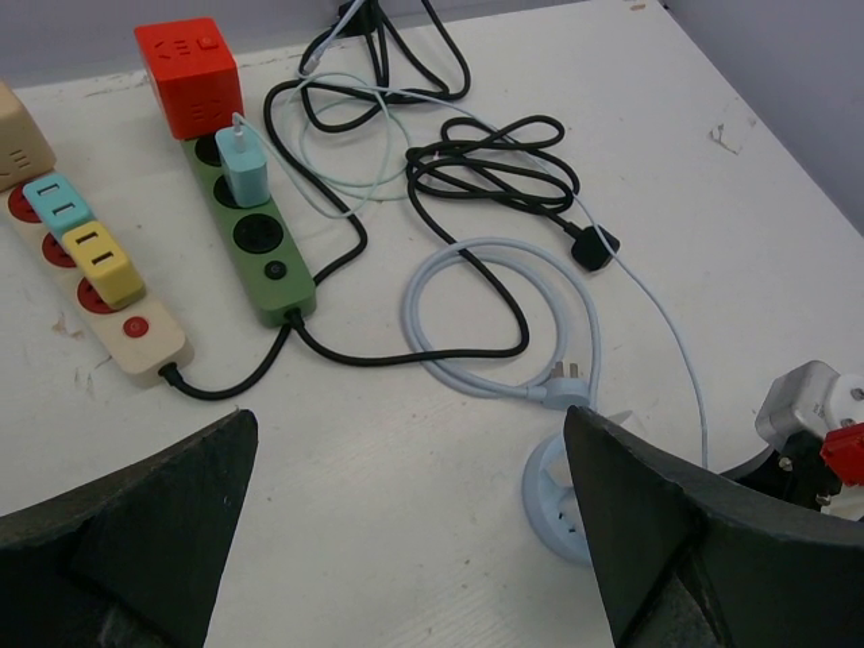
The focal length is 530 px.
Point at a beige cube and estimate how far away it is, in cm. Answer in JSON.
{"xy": [29, 158], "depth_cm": 36.4}
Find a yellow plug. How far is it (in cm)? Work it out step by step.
Pixel: (91, 246)
Endpoints: (86, 278), (123, 251)
Size in pixels = sqrt((123 - 86)**2 + (278 - 251)**2) = 46 px
True size ~ 2.6 cm
Distance from the camera = focal length * true size / size in pixels = 530 * 2.6 / 46 = 30.0 cm
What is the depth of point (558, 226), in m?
0.518
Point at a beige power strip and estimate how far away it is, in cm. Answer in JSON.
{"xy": [142, 336], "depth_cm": 35.4}
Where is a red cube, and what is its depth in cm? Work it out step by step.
Pixel: (191, 64)
Endpoints: (154, 87), (232, 59)
Size in pixels = sqrt((232 - 154)**2 + (87 - 59)**2) = 83 px
True size ~ 6.0 cm
Distance from the camera = focal length * true size / size in pixels = 530 * 6.0 / 83 = 38.3 cm
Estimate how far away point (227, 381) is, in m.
0.382
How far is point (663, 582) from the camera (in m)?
0.087
